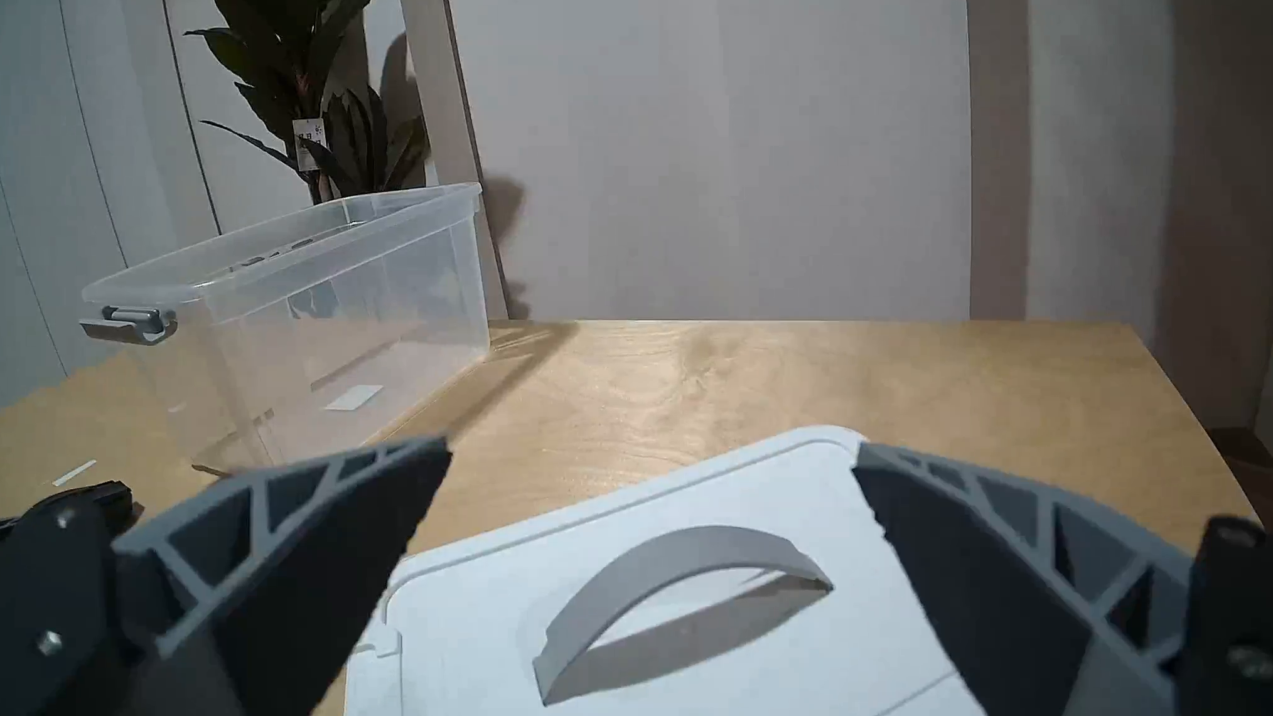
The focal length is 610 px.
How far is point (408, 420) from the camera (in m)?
0.483
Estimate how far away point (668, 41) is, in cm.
148.6
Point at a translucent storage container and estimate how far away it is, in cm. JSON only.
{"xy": [343, 315], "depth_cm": 41.8}
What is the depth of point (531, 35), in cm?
160.9
